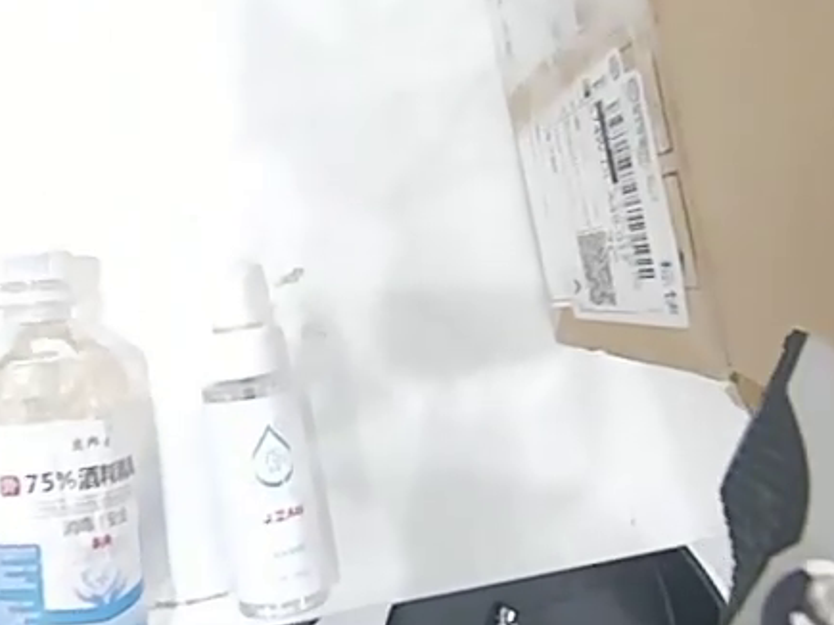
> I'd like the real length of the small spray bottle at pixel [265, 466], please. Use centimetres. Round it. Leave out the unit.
15
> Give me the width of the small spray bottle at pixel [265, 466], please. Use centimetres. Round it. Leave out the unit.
4
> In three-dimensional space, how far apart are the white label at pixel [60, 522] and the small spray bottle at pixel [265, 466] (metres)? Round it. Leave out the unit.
0.08
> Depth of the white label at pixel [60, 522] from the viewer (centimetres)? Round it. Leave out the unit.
33
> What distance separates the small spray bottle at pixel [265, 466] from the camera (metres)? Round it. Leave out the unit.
0.36
